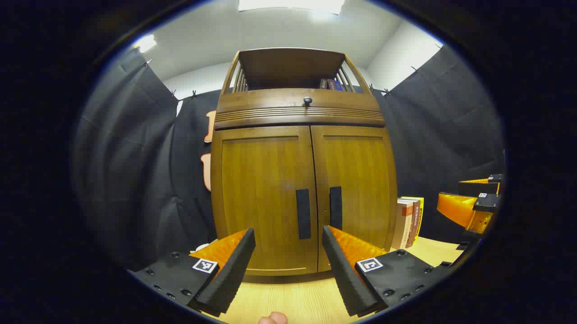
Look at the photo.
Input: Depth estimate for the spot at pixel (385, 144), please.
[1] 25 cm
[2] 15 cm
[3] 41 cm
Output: [3] 41 cm
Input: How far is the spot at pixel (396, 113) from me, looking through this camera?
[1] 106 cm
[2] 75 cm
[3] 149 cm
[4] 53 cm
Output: [1] 106 cm
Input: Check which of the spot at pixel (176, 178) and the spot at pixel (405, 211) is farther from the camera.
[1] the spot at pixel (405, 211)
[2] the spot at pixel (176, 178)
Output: [2] the spot at pixel (176, 178)
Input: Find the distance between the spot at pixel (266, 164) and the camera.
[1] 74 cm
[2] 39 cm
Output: [2] 39 cm
